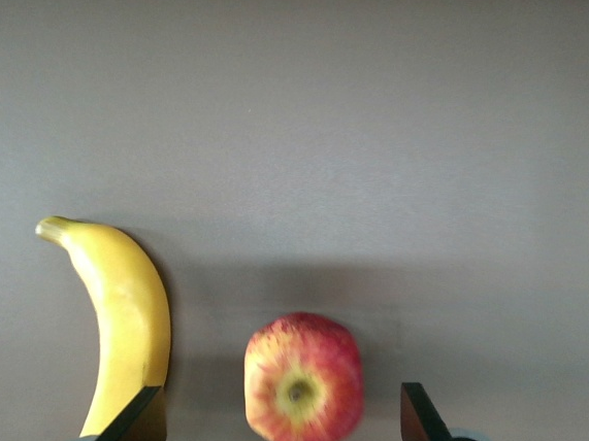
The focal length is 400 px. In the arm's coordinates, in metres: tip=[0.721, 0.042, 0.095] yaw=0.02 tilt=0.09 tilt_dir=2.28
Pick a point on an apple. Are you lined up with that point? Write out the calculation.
Apple: pixel (304, 380)
Spot straight below the gripper: (295, 360)
Error right in the image ≈ 0.004 m
Error up in the image ≈ -0.010 m
Image right, in the arm's axes = (cos(yaw), sin(yaw)) = (cos(0.02), sin(0.02)) = (1.000, 0.020)
Image up, in the arm's axes = (-sin(yaw), cos(yaw)) = (-0.020, 1.000)
Move = error right · image right + error up · image up = 0.004 · (1.000, 0.020) + (-0.010) · (-0.020, 1.000) = (0.004, -0.010) m
New position = tip + move = (0.721, 0.042) + (0.004, -0.010) = (0.725, 0.032) m
Length of the move = √(0.004² + (-0.010)²) = 0.011 m
Lined up (within 0.02 m)? 0.011 < 0.02, so yes
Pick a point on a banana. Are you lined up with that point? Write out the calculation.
Banana: pixel (122, 320)
Spot straight below the gripper: (295, 360)
Error right in the image ≈ -0.105 m
Error up in the image ≈ 0.017 m
Image right, in the arm's axes = (cos(yaw), sin(yaw)) = (cos(0.02), sin(0.02)) = (1.000, 0.020)
Image up, in the arm's axes = (-sin(yaw), cos(yaw)) = (-0.020, 1.000)
Move = error right · image right + error up · image up = -0.105 · (1.000, 0.020) + 0.017 · (-0.020, 1.000) = (-0.105, 0.015) m
New position = tip + move = (0.721, 0.042) + (-0.105, 0.015) = (0.616, 0.057) m
Length of the move = √((-0.105)² + 0.015²) = 0.106 m
Lined up (within 0.02 m)? 0.106 ≥ 0.02, so no
